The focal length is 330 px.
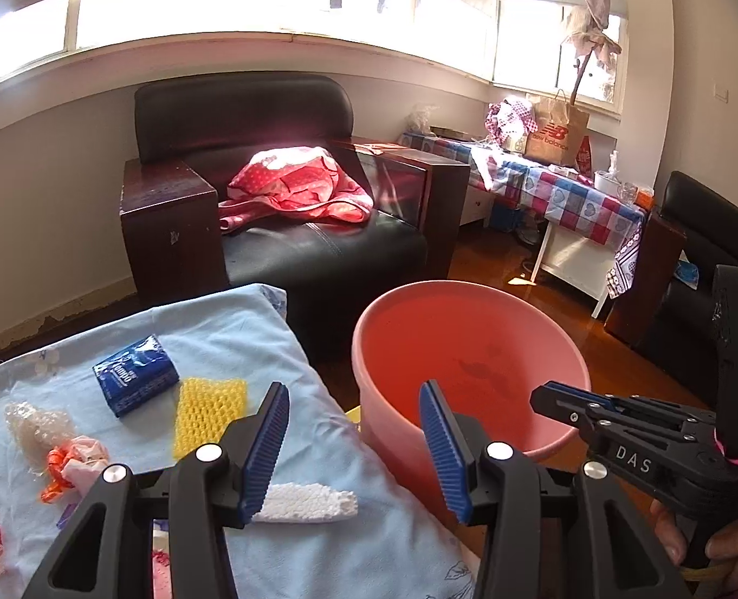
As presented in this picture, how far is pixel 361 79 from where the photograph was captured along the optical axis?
1.336m

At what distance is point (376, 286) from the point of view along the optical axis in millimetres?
860

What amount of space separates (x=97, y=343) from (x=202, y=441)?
0.628ft

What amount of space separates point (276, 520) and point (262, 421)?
136 millimetres

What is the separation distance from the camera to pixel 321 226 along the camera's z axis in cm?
86.2

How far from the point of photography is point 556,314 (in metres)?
1.289

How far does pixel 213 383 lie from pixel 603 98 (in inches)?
90.68

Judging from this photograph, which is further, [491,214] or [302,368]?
[491,214]

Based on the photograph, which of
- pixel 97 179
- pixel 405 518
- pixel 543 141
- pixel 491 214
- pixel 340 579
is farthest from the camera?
pixel 491 214

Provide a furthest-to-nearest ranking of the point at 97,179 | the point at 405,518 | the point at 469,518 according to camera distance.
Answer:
the point at 97,179
the point at 405,518
the point at 469,518

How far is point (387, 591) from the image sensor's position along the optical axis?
14.3 cm

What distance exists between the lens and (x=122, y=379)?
22.3 centimetres

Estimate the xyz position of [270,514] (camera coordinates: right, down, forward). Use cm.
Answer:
(-6.2, 13.7, 17.3)

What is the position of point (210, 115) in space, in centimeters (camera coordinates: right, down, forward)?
(-49.7, -59.1, 86.1)

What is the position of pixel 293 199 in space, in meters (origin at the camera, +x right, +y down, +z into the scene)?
(-0.213, -0.284, 0.905)

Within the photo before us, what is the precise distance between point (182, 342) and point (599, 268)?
1.518 metres

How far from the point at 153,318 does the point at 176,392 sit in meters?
0.104

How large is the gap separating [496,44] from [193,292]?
248.9 centimetres

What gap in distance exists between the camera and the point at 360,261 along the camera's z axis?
0.807 m

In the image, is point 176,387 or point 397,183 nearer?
point 176,387

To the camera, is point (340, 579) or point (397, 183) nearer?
point (340, 579)

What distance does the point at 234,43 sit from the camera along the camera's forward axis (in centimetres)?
86.5

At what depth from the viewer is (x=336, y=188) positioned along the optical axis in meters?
1.068
